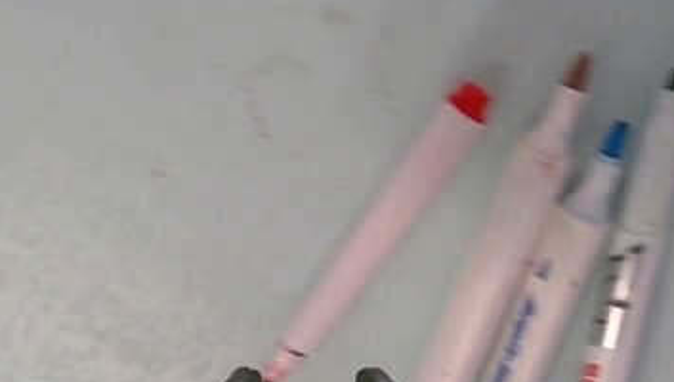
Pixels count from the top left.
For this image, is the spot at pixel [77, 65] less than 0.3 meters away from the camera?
yep

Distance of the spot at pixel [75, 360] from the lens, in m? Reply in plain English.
Somewhere near 0.206 meters.

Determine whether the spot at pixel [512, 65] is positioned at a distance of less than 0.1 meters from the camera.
nope

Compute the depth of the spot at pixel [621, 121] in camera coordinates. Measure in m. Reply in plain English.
I'd estimate 0.169 meters.

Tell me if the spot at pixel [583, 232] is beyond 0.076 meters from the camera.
yep

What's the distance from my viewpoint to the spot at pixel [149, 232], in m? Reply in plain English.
It's about 0.192 meters away.

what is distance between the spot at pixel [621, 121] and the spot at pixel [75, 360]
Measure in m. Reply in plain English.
Roughly 0.142 meters in a straight line.

